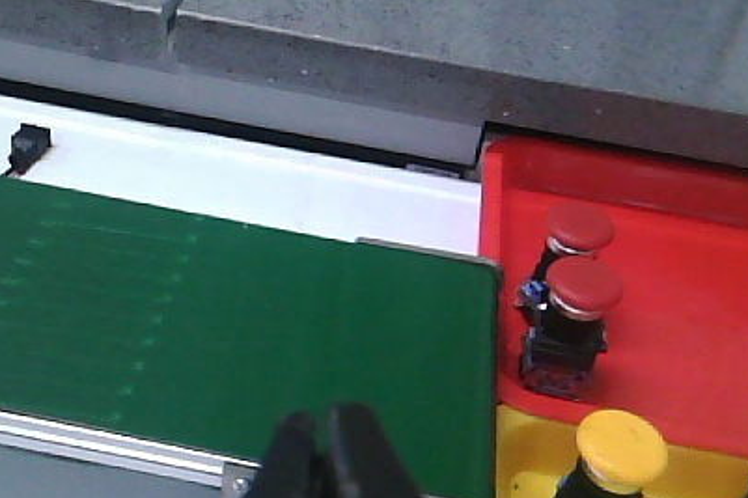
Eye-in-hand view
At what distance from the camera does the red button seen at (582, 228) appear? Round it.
50 cm
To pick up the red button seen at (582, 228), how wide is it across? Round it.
3 cm
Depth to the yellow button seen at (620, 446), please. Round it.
38 cm
